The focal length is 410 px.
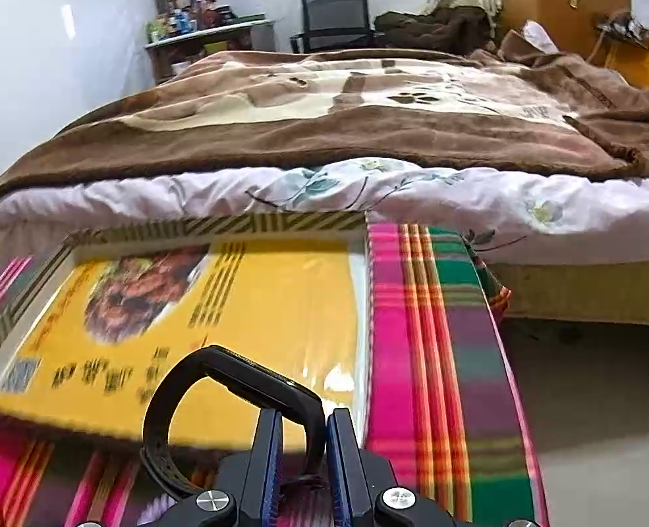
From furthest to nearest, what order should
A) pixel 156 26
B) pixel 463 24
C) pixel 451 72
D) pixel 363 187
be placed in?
1. pixel 156 26
2. pixel 463 24
3. pixel 451 72
4. pixel 363 187

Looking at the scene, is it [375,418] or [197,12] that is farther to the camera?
[197,12]

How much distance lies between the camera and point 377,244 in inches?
14.79

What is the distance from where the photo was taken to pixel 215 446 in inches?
7.22

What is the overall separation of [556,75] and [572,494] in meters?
1.39

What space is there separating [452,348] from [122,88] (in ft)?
7.96

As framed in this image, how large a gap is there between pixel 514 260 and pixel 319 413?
1.837 feet

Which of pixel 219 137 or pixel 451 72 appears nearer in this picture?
pixel 219 137

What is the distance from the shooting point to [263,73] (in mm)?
1282

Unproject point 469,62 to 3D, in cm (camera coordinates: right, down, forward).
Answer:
(66.3, -93.5, 161.3)

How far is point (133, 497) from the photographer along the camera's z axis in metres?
0.19

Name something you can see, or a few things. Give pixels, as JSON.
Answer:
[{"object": "black band", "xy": [231, 392]}]

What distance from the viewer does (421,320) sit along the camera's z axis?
0.29m

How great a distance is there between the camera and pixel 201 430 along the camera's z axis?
0.22m

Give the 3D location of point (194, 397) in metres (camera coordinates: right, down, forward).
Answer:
(-0.085, 0.086, 0.245)

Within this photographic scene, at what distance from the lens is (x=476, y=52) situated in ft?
5.63

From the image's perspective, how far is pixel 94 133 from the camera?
0.83 meters

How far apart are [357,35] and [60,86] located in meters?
1.78
